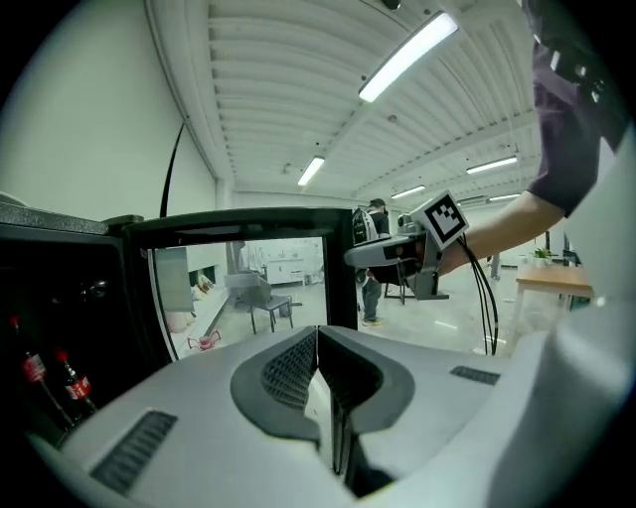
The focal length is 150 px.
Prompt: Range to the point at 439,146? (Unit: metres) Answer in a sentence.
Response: The depth of the point at 439,146 is 2.30 meters.

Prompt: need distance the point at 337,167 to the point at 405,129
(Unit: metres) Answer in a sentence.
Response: A string stretched from the point at 337,167 to the point at 405,129 would measure 1.84 meters.

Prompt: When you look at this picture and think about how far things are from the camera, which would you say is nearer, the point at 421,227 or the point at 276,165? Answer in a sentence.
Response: Looking at the point at 421,227 and the point at 276,165, what sits nearer the lens is the point at 421,227.

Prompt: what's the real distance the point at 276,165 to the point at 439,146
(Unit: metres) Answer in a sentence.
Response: The 3D distance between the point at 276,165 and the point at 439,146 comes to 3.74 meters.

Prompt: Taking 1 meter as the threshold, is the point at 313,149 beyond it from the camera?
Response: Yep.

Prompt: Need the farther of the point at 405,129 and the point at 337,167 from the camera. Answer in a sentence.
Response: Comparing the point at 405,129 with the point at 337,167, the object at greater depth is the point at 337,167.

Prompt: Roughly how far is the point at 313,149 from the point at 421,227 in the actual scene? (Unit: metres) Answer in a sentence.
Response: The segment joining the point at 313,149 and the point at 421,227 has a length of 3.29 meters.

